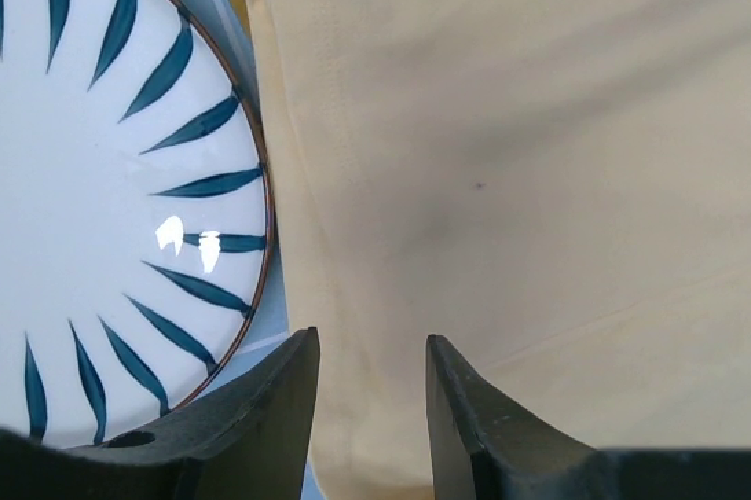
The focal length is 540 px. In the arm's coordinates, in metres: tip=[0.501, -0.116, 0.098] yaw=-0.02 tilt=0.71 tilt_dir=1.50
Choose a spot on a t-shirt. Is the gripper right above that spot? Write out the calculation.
T-shirt: pixel (574, 154)
Spot straight below the gripper: (372, 291)
Gap right in the picture ~ 0.078 m
Gap up in the picture ~ 0.056 m
Picture right, in the arm's axes = (cos(yaw), sin(yaw)) = (cos(-0.02), sin(-0.02)) = (1.000, -0.020)
Picture up, in the arm's axes = (-sin(yaw), cos(yaw)) = (0.020, 1.000)
Move = gap right * picture right + gap up * picture up = 0.078 * (1.000, -0.020) + 0.056 * (0.020, 1.000) = (0.079, 0.054) m
Goal = tip + move = (0.501, -0.116) + (0.079, 0.054) = (0.580, -0.062) m
Distance to move = sqrt(0.079**2 + 0.054**2) = 0.096 m
Lined up (within 0.02 m)? 0.096 >= 0.02, so no
